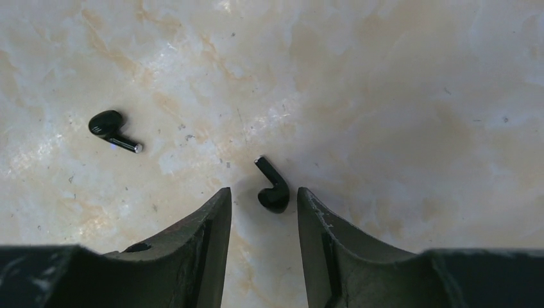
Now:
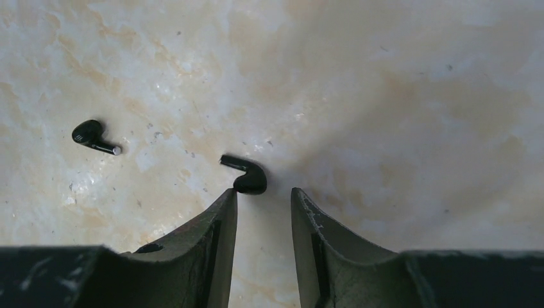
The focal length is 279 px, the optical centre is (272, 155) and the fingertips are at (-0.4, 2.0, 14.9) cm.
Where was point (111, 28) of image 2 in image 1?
[152, 14]
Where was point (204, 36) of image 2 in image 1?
[262, 43]
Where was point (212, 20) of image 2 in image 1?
[273, 29]
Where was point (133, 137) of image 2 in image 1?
[159, 136]
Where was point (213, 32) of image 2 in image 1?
[273, 41]
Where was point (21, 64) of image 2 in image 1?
[27, 32]
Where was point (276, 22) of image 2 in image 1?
[344, 44]
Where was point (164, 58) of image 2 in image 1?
[211, 58]
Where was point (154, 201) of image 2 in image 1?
[173, 207]
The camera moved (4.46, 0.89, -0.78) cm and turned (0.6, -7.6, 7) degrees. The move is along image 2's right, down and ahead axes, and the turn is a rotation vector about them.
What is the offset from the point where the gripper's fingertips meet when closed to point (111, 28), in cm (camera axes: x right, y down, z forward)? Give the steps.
Same point in image 1: (152, 14)
Lens distortion: small
With the camera's turn undone = (152, 14) rotated by (-0.6, 7.6, -7) degrees = (179, 37)
Disparity in x = 179 - 111 = 68 px
Pixels from centre = 179 - 272 = -93 px
Depth = (focal length * move right - pixels from centre * move ahead) / disparity = (279 * 4.46 - (-93) * (-0.78)) / 68 = (1244.34 - 72.54) / 68 = 1171.8 / 68 = 17.2 cm
Right of the camera ~ -10.0 cm
Down from the camera ~ -8.0 cm
From the fingertips = (right, down, depth) - fingertips = (-10.0, -8.0, 17.2) - (-0.4, 2.0, 14.9) = (-9.6, -10.0, 2.3) cm
If I closed now, would that point be between the fingertips? no
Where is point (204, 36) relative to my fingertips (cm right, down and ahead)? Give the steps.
Same point in image 1: (262, 43)
Lens distortion: small
With the camera's turn undone = (262, 43) rotated by (-0.6, 7.6, -7) degrees = (286, 46)
Disparity in x = 286 - 204 = 82 px
Pixels from centre = 286 - 272 = 14 px
Depth = (focal length * move right - pixels from centre * move ahead) / disparity = (279 * 4.46 - 14 * (-0.78)) / 82 = (1244.34 - (-10.92)) / 82 = 1255.26 / 82 = 15.3 cm
Right of the camera = (x - centre x) * depth / focal length = (204 - 272) * 15.3 / 279 = -3.7 cm
Down from the camera = (y - centre y) * depth / focal length = (36 - 155) * 15.3 / 279 = -6.5 cm
From the fingertips = (right, down, depth) - fingertips = (-3.7, -6.5, 15.3) - (-0.4, 2.0, 14.9) = (-3.3, -8.5, 0.4) cm
If I closed now, would that point be between the fingertips? no
